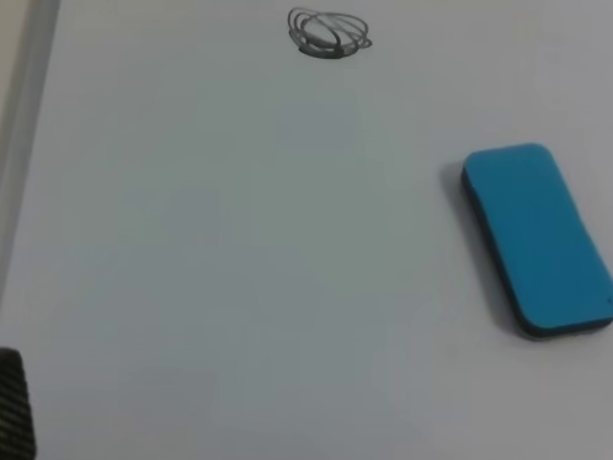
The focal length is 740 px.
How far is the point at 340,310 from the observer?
0.461 m

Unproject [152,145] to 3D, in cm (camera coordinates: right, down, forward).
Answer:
(-11.0, -6.0, 52.7)

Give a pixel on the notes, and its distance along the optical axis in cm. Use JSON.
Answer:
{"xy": [329, 31], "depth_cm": 57.5}

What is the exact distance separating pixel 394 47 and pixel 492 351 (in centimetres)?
24.4

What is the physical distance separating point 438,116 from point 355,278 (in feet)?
0.465

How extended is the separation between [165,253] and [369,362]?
0.149 meters

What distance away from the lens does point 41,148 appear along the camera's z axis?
531mm

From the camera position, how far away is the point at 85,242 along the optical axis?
0.488 meters

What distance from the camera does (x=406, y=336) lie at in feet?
1.486

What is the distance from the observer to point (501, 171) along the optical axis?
1.600ft

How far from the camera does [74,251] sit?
0.484 meters

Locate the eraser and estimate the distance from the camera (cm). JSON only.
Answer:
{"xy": [542, 239], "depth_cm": 46.0}

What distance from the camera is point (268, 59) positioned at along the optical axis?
564 millimetres

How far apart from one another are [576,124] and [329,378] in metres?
0.253

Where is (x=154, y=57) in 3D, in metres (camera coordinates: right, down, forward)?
(-0.116, -0.132, 0.568)

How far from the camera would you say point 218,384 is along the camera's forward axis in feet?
1.427
